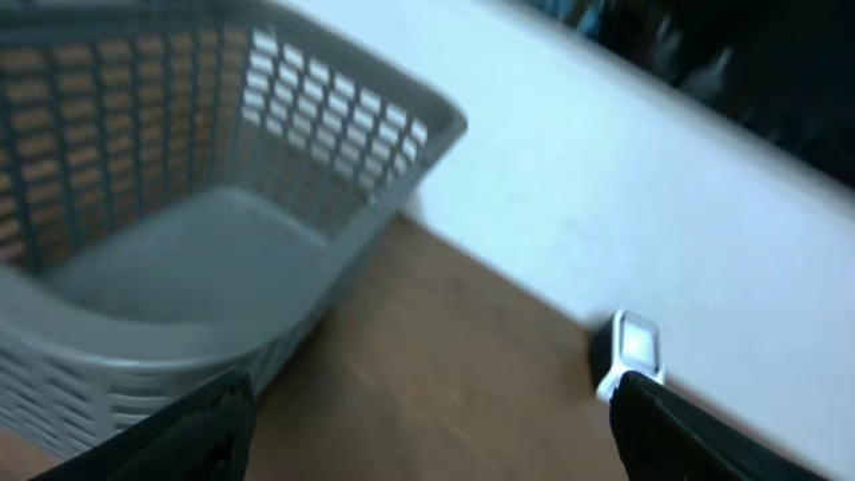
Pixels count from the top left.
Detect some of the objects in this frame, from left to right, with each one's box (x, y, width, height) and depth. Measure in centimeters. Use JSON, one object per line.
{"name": "gray plastic basket", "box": [0, 0, 465, 458], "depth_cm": 52.3}
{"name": "small silver black object", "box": [589, 310, 76, 92], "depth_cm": 64.0}

